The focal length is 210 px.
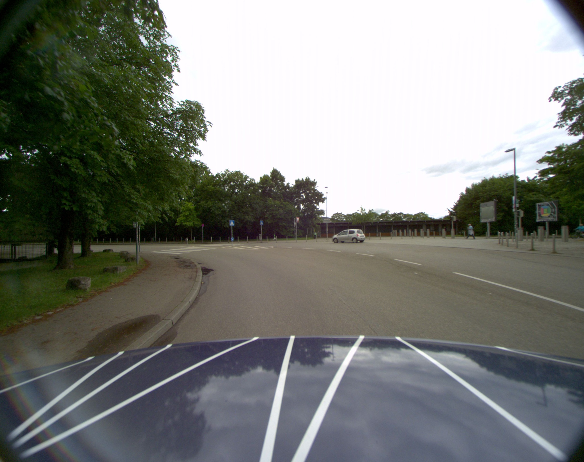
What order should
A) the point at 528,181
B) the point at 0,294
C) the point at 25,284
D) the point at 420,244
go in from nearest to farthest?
the point at 0,294, the point at 25,284, the point at 420,244, the point at 528,181

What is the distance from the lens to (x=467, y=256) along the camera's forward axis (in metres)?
9.96

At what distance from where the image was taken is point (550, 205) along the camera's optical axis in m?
28.6

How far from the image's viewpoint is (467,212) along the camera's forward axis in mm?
38394

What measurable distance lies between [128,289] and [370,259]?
9731mm

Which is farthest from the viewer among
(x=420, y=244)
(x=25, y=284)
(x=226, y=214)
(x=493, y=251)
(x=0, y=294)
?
(x=226, y=214)

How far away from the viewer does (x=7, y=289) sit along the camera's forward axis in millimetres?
5735

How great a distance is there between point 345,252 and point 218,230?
39.3 m

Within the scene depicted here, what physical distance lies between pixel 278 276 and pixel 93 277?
6.42 m

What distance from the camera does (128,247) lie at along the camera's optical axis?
90.7 feet

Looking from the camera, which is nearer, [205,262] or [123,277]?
[123,277]

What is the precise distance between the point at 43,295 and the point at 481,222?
167 feet

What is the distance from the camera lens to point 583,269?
6793 millimetres

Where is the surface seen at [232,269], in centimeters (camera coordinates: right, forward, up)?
(-288, 979, -173)

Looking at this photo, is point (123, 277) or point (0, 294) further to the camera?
point (123, 277)

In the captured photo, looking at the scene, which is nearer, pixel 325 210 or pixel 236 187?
pixel 236 187

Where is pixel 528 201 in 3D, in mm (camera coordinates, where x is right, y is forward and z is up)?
(37354, 32575, 5018)

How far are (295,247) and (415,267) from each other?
41.3ft

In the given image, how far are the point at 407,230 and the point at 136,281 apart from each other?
47335 mm

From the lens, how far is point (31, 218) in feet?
19.5

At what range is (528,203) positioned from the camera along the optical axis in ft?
107

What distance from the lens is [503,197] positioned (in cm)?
3459

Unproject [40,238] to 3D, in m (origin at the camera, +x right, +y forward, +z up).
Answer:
(-11.91, 9.67, -0.24)
